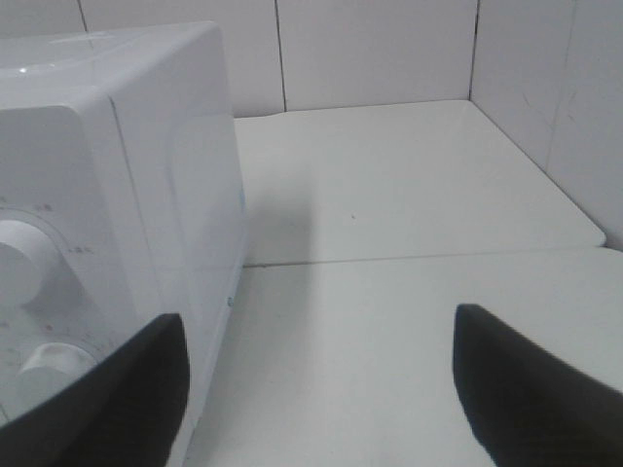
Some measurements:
How far is it from point <19, 426> over to the tiled wall at <370, 48>? Roughly is fine.
764 mm.
Measured from the camera, is the tiled wall at <370, 48> farther than point <19, 426>?
Yes.
does point <150, 17> exceed 1000 mm in distance from the camera
No.
Tell me the distance between point <150, 17> and point <137, 357>. Roughly is fine.
718 mm.
Which one is deeper in the image, point <137, 357> or point <261, 89>?
Point <261, 89>.
Of point <368, 217> and point <154, 326>, which one is farther from the camera?
Point <368, 217>.
Estimate the distance from the camera to point <353, 140>. Roughly is fine.
725 mm.
